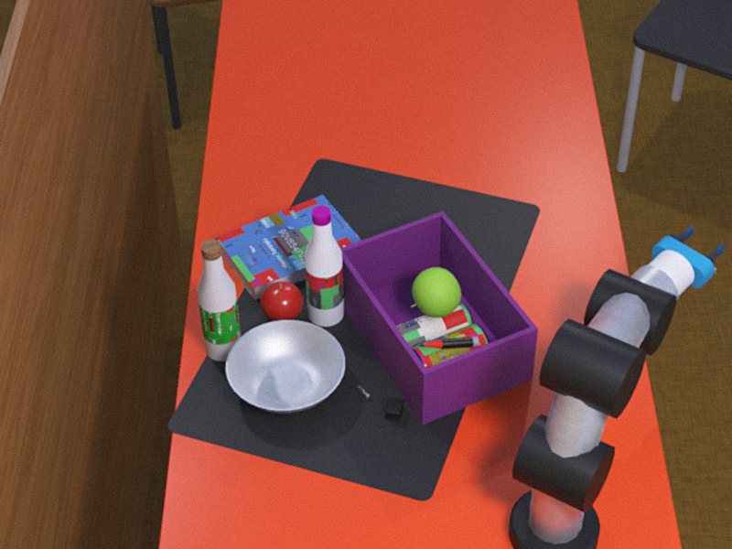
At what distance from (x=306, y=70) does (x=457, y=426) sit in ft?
3.102

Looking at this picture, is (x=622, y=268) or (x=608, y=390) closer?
(x=608, y=390)

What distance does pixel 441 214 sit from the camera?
7.702 feet

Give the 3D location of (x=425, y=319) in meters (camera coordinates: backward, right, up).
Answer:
(-2.268, 0.096, -0.073)

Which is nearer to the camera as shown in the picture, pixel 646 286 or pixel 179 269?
pixel 646 286

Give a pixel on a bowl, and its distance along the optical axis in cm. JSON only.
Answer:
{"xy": [285, 366], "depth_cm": 227.0}

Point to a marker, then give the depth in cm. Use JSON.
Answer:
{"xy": [453, 343], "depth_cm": 219.7}

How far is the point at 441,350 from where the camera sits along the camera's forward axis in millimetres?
2205

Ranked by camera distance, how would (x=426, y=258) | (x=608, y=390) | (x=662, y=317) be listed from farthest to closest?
(x=426, y=258)
(x=662, y=317)
(x=608, y=390)

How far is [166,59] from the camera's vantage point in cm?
399.3

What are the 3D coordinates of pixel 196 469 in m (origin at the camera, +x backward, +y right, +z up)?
(-2.133, -0.257, -0.296)

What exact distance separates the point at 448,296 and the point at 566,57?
0.832m

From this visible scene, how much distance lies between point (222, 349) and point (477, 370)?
415 millimetres

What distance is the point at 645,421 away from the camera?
7.181ft

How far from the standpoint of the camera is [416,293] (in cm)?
223.5

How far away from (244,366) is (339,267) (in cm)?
21.9

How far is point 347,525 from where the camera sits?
6.755 feet

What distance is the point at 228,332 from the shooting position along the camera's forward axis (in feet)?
7.354

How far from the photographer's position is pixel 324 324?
7.651 feet
